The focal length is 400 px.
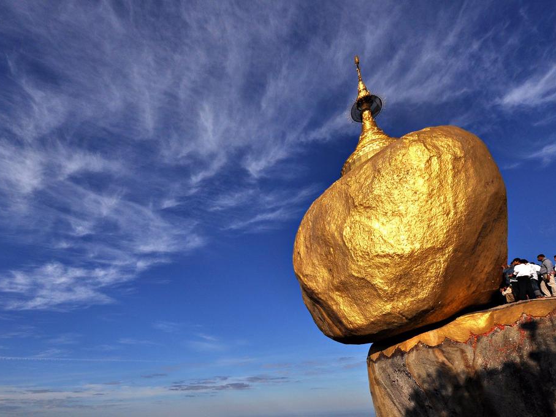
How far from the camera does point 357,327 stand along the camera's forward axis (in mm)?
8016

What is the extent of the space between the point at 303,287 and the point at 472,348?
3.67 metres

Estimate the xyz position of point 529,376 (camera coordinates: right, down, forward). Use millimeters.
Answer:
(4241, 2828, 6779)

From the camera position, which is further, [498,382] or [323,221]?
[323,221]

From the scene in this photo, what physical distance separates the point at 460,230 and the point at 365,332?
2709 mm

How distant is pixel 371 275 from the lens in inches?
296

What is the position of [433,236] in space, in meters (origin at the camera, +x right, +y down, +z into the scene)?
(2.83, 0.50, 7.25)

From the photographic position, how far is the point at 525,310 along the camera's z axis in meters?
7.23

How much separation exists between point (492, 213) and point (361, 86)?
358 inches

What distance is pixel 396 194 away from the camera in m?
7.50

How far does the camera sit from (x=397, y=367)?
26.7 ft

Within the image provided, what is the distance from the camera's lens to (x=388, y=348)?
8529 mm

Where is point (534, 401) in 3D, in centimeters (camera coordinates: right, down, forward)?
(426, 319, 666)

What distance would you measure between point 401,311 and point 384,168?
8.90 ft

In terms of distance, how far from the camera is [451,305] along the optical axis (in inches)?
302

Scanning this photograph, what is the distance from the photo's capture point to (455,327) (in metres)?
7.80

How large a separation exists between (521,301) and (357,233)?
129 inches

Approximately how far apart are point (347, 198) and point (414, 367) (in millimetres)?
3540

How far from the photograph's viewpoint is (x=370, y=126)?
13.6 m
